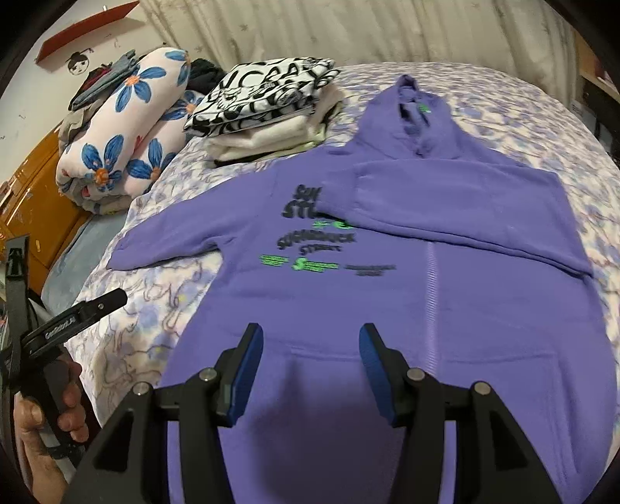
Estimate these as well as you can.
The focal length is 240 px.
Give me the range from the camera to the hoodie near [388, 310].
about 198 millimetres
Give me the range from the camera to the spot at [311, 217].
about 296 millimetres
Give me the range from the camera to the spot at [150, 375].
about 214 millimetres
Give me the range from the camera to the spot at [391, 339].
about 179 millimetres
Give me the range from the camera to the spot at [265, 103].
about 356 millimetres
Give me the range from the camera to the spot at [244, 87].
about 414 millimetres
